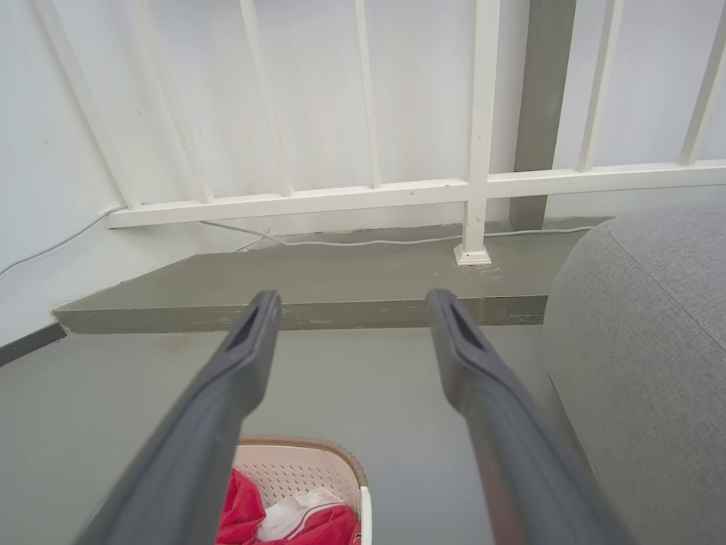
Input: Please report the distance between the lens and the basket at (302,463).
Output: 437 mm
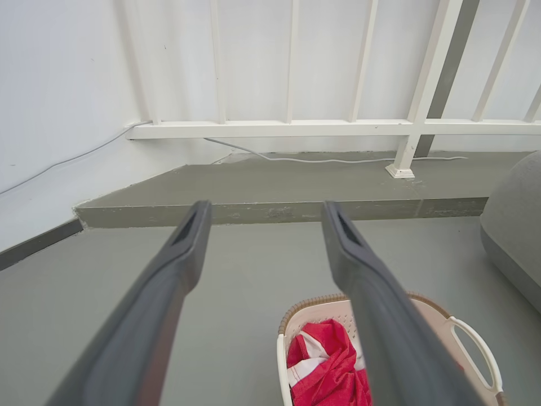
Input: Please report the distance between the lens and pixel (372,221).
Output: 822 mm
